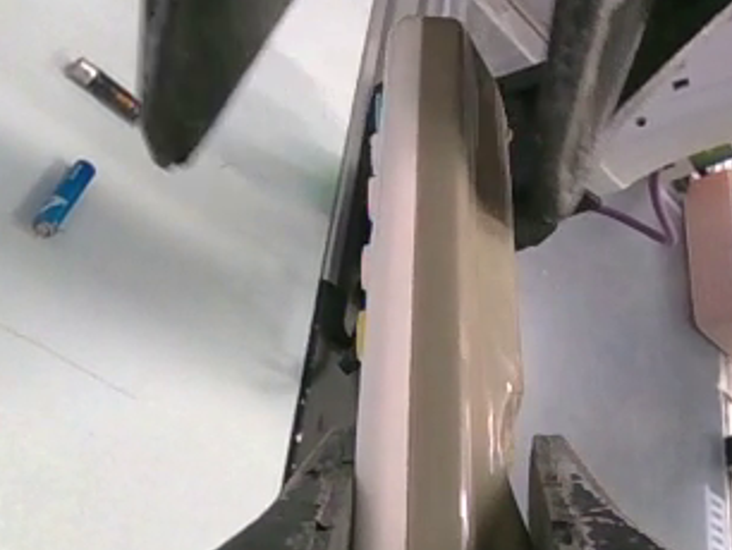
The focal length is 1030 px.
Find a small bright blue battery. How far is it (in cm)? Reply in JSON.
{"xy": [80, 173], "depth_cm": 47.4}
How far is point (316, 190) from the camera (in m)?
0.61
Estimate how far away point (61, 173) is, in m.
0.47
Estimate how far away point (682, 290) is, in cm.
99.5
